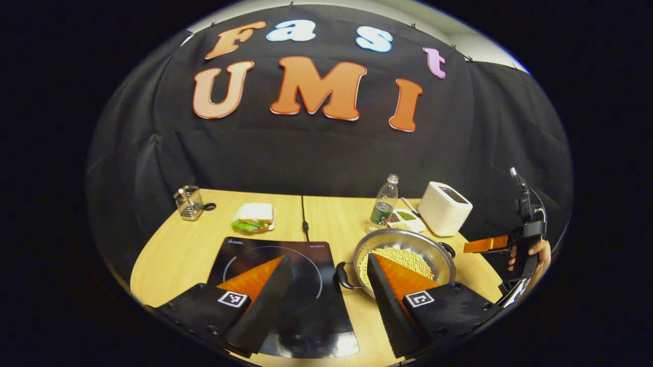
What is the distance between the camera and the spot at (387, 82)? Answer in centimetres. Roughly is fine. 50 centimetres
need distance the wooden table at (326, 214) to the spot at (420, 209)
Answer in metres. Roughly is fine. 0.42 metres
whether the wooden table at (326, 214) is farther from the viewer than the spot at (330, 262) yes
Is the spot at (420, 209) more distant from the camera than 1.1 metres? no
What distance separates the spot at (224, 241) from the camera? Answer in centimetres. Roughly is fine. 33 centimetres
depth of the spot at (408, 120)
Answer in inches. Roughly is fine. 24 inches
